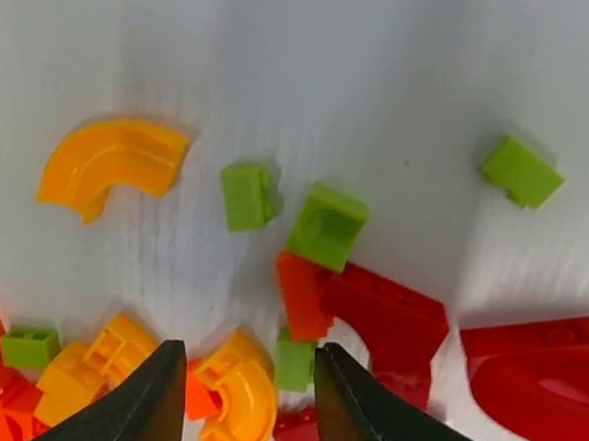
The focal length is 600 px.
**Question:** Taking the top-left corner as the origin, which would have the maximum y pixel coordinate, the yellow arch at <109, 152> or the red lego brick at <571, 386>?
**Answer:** the red lego brick

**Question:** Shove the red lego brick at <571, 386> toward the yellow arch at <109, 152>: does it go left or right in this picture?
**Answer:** left

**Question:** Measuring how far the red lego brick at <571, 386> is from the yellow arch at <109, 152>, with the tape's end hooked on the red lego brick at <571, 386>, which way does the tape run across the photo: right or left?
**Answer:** left

